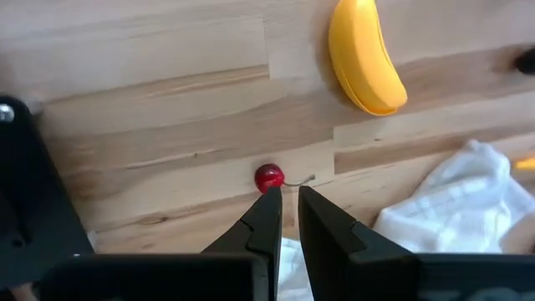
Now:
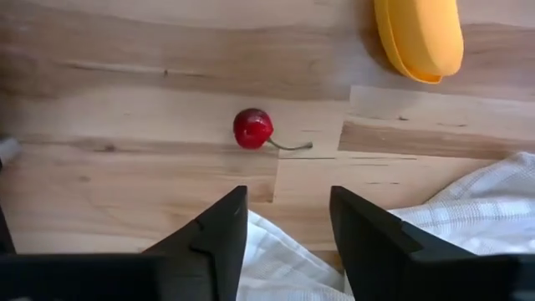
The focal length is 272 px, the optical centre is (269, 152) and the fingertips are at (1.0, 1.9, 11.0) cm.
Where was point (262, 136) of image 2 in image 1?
[277, 182]
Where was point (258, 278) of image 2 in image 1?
[300, 287]
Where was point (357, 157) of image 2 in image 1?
[350, 175]
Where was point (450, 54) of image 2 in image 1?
[397, 96]
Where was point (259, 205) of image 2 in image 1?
[285, 230]
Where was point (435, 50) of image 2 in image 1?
[385, 97]
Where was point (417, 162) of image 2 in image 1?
[397, 167]
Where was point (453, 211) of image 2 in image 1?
[432, 198]
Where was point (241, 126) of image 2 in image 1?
[260, 179]
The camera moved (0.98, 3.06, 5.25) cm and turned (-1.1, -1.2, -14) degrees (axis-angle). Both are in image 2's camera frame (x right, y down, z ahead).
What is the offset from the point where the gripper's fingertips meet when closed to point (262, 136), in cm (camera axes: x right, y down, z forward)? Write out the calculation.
Same point in image 1: (277, 182)
Lens distortion: small
Without the rotation = (277, 182) rotated by (1.1, 1.2, 14) degrees = (276, 179)
Disparity in y = 179 - 136 = 43 px
Pixels from centre = 179 - 152 = 27 px
Depth = (focal length * move down - pixels from centre * move ahead) / disparity = (272 * 3.06 - 27 * 5.25) / 43 = (832.32 - 141.75) / 43 = 690.57 / 43 = 16.1 cm
Right of the camera = (x - centre x) * depth / focal length = (262 - 269) * 16.1 / 272 = -0.4 cm
Down from the camera = (y - centre y) * depth / focal length = (136 - 152) * 16.1 / 272 = -0.9 cm
Offset = (right, down, depth) - fingertips = (-0.4, -0.9, 16.1) - (1.0, 1.9, 11.0) = (-1.4, -2.8, 5.1) cm
Between the fingers? no
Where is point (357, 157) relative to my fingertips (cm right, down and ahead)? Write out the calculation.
Same point in image 1: (350, 175)
Lens distortion: small
Without the rotation = (350, 175) rotated by (1.1, 1.2, 14) degrees = (349, 190)
Disparity in y = 190 - 157 = 33 px
Pixels from centre = 190 - 152 = 38 px
Depth = (focal length * move down - pixels from centre * move ahead) / disparity = (272 * 3.06 - 38 * 5.25) / 33 = (832.32 - 199.5) / 33 = 632.82 / 33 = 19.2 cm
Right of the camera = (x - centre x) * depth / focal length = (357 - 269) * 19.2 / 272 = 6.2 cm
Down from the camera = (y - centre y) * depth / focal length = (157 - 152) * 19.2 / 272 = 0.4 cm
Offset = (right, down, depth) - fingertips = (6.2, 0.4, 19.2) - (1.0, 1.9, 11.0) = (5.2, -1.5, 8.2) cm
Between the fingers? no
